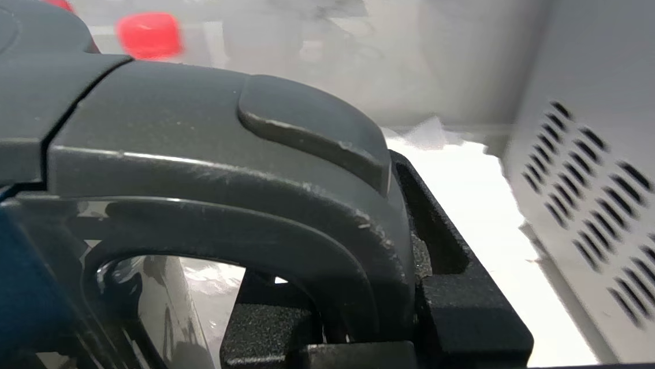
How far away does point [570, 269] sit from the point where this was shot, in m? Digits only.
0.275
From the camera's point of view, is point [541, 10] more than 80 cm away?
no
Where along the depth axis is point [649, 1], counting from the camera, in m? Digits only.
0.195
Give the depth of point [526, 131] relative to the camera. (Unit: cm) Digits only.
31.7
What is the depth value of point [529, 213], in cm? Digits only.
32.3
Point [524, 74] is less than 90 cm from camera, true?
yes
